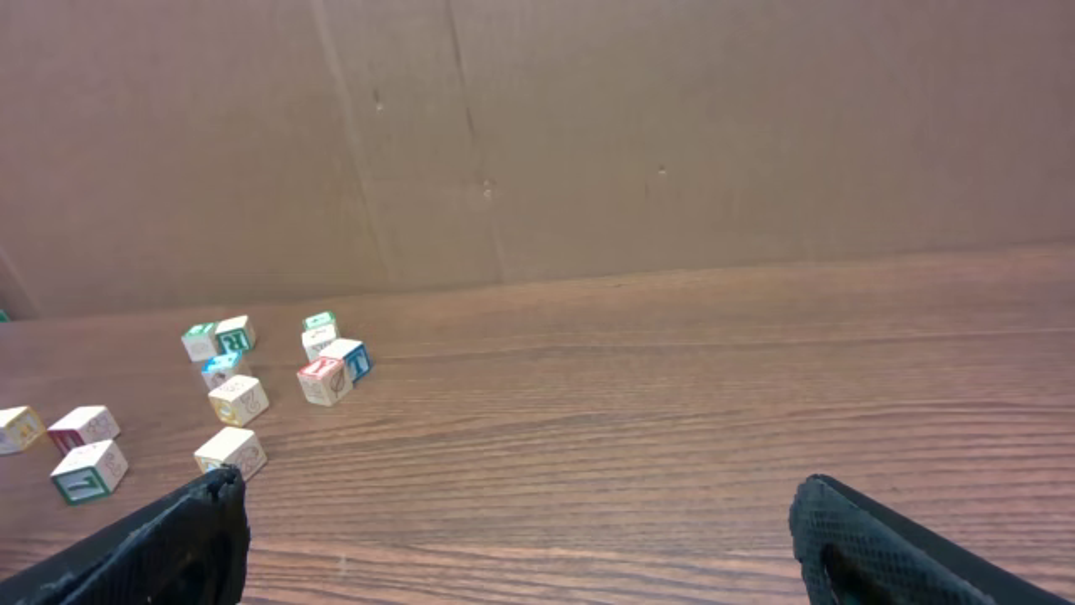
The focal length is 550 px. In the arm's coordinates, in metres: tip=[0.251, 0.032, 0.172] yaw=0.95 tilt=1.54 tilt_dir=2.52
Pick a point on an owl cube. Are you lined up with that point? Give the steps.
Owl cube: pixel (237, 397)
Going straight down, the gripper lands: below the picture
Offset right in the picture ≈ -0.274 m
Offset up in the picture ≈ 0.301 m
Picture right, in the arm's axes = (cos(yaw), sin(yaw)) = (cos(0.95), sin(0.95)) = (0.582, 0.813)
Picture up, in the arm's axes = (-sin(yaw), cos(yaw)) = (-0.813, 0.582)
Move = offset right × picture right + offset up × picture up = -0.274 × (0.582, 0.813) + 0.301 × (-0.813, 0.582) = (-0.404, -0.048) m
New position = tip + move = (0.251, 0.032) + (-0.404, -0.048) = (-0.153, -0.016) m
Length of the move = √((-0.404)² + (-0.048)²) = 0.407 m
Lined up (within 0.02 m)? 0.407 ≥ 0.02, so no
